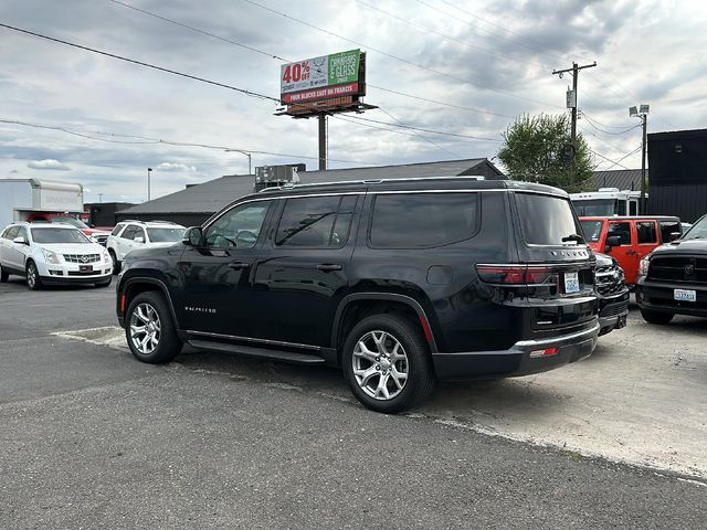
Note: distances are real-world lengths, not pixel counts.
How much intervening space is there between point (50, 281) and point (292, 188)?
11.5m

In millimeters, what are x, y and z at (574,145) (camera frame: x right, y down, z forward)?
(12138, -6568, 34000)

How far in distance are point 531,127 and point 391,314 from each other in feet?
114

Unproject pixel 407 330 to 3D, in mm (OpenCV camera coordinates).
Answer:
(423, 519, 4895)

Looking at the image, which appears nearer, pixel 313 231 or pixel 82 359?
pixel 313 231

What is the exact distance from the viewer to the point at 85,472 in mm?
3818

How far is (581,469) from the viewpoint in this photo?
3932mm

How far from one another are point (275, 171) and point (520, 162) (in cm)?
2230

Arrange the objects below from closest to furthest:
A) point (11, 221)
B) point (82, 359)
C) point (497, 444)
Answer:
point (497, 444), point (82, 359), point (11, 221)

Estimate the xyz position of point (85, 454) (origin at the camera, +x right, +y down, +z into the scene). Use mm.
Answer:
(-1771, 1252, 4102)

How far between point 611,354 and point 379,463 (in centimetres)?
456

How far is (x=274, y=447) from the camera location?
4.24m

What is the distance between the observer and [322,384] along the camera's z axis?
593 cm

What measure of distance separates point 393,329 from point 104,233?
23.1 metres

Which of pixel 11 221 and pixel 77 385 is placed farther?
pixel 11 221

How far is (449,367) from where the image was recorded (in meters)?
4.73

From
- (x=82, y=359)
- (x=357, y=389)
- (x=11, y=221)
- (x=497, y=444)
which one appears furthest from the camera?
(x=11, y=221)

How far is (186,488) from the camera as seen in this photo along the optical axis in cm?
360

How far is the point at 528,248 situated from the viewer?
4.64 m

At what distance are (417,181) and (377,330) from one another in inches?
50.7

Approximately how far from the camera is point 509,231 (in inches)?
183

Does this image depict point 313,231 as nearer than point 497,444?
No

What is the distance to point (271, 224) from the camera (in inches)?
232
